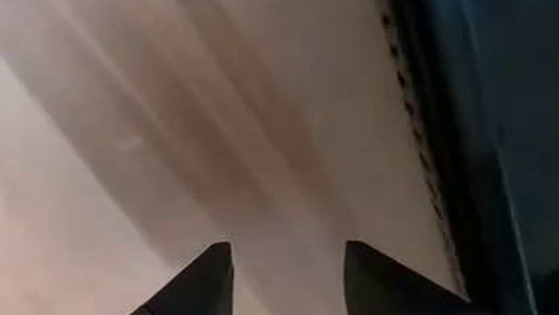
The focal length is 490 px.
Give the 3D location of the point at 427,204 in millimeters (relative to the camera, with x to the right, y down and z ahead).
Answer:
(42, 14, 143)

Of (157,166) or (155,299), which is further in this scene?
(157,166)

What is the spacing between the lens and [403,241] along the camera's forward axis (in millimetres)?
145

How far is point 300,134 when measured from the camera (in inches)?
5.27

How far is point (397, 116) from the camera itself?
0.14 meters

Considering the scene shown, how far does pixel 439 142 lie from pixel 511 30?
0.109 ft

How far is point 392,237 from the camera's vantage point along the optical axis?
145 millimetres

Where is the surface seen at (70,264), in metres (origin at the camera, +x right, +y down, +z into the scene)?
(-0.060, 0.031, 0.134)

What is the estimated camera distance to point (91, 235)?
13.3 cm

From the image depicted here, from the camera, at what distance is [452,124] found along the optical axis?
128 mm

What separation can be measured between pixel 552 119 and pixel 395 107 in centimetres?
4.2

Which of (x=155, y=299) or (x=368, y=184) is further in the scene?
(x=368, y=184)

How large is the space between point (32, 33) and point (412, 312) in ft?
0.35

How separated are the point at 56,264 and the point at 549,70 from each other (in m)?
0.14

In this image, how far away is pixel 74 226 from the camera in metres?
0.13

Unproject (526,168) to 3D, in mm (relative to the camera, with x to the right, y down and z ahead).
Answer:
(68, 3, 139)

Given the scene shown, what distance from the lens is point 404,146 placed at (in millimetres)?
139

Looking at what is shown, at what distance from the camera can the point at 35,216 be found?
12.9 cm
